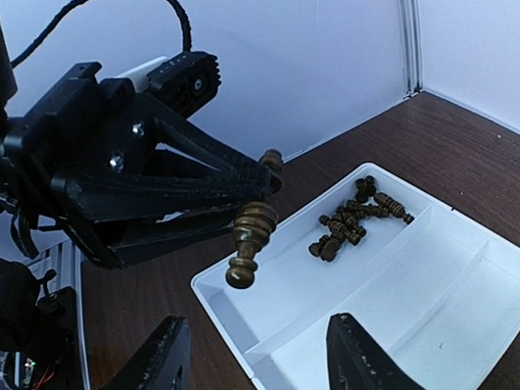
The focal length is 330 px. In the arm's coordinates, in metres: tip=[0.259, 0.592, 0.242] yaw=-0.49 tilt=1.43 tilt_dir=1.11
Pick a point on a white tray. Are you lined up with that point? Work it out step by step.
White tray: at (441, 289)
Where the gripper would land if lowered straight down: below the picture
Offset right in the picture ≈ 0.138 m
Offset up in the picture ≈ 0.118 m
Picture right, in the arm's axes = (cos(yaw), sin(yaw)) = (cos(-0.49), sin(-0.49)) = (0.882, -0.471)
Picture up, in the arm's axes = (-sin(yaw), cos(yaw)) = (0.471, 0.882)
Move = offset right × picture right + offset up × picture up = 0.138 × (0.882, -0.471) + 0.118 × (0.471, 0.882) = (0.177, 0.039) m
New position = tip + move = (0.259, 0.592) + (0.177, 0.039) = (0.436, 0.631) m
Length of the move = √(0.177² + 0.039²) = 0.181 m
Lined up (within 0.02 m)? 0.181 ≥ 0.02, so no
